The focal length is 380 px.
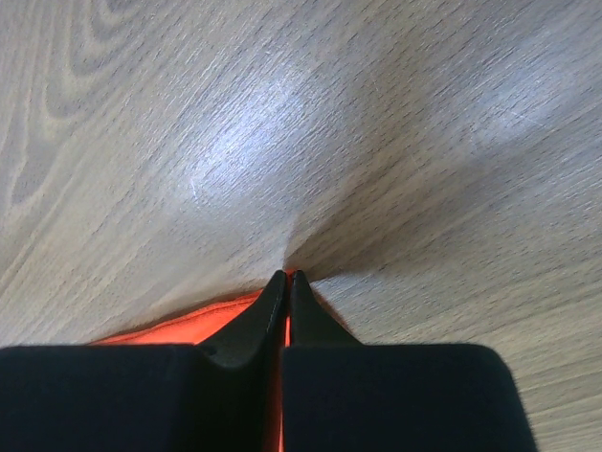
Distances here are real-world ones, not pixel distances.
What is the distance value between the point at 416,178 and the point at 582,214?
50 millimetres

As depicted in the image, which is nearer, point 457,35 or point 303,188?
point 457,35

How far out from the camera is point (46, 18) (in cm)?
12.5

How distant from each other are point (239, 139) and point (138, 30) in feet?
0.150

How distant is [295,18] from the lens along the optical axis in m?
0.106

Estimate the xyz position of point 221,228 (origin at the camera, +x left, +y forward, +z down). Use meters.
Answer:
(0.032, 0.150, 0.001)

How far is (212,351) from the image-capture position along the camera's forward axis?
7.3cm

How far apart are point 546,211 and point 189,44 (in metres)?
0.121

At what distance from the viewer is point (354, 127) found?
0.382 feet

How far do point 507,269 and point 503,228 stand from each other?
0.65 inches

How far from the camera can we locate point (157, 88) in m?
0.127

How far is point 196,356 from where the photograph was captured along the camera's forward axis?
0.038m

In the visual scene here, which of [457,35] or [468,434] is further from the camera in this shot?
[457,35]

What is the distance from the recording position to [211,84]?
0.122m

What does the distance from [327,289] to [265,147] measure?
0.202 ft

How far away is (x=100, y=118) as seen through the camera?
0.139 m

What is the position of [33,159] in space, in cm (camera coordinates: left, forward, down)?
(11.2, 15.7, -2.8)

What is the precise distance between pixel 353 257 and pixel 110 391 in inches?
4.52

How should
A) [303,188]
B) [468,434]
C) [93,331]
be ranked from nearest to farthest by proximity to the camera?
[468,434], [303,188], [93,331]

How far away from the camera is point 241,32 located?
11.1 cm

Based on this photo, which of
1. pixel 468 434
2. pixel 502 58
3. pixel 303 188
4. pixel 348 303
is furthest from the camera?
pixel 348 303

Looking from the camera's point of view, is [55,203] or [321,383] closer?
[321,383]

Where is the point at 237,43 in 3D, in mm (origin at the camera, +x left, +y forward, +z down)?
(19, 113, -55)
